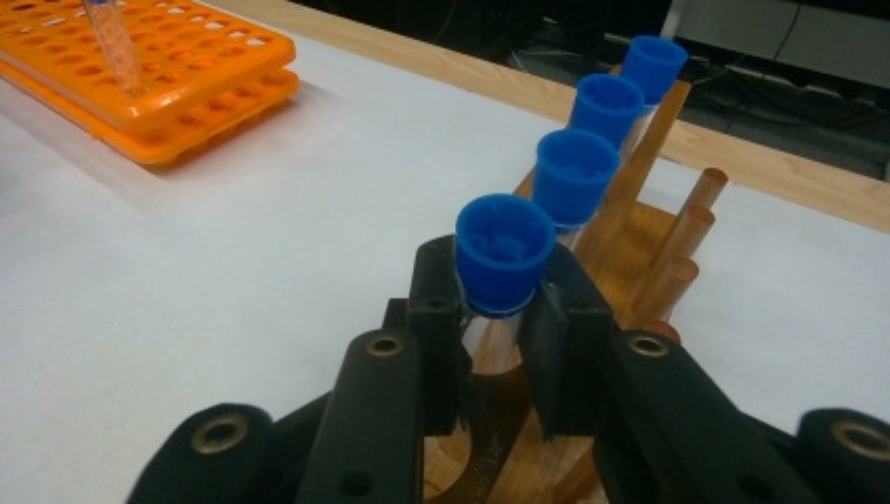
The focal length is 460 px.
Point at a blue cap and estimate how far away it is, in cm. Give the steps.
Position in the image: (504, 227)
Edges: (504, 196), (504, 316)
Apparent span = 316 - 196 = 120 px
Real span: about 2.3 cm
Distance = focal length * real span / apparent span = 460 * 2.3 / 120 = 8.8 cm
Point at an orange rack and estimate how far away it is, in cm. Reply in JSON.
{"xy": [210, 57], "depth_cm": 28.9}
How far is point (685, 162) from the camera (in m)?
0.339
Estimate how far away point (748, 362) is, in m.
0.202
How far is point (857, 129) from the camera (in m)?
1.503
